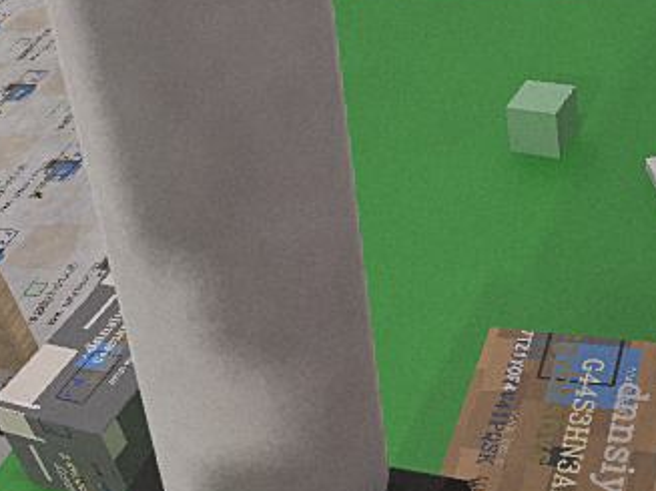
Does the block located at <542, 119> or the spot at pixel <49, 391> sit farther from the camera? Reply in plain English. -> I think the block located at <542, 119>.
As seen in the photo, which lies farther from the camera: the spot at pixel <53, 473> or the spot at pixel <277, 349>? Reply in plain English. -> The spot at pixel <53, 473> is the farther one.
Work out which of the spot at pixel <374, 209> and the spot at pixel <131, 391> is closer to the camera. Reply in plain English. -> The spot at pixel <131, 391>.
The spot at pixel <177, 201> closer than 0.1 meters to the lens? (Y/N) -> N
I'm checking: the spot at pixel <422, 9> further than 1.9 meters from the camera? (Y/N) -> N
